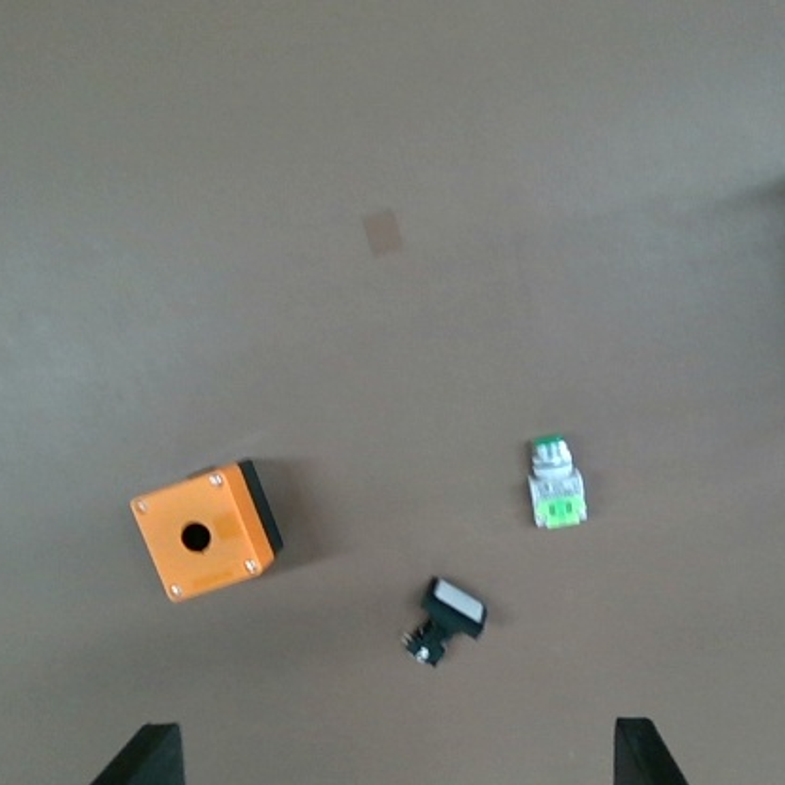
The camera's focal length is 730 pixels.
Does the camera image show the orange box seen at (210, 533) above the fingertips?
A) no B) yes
B

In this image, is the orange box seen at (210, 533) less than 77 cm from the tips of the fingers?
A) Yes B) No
A

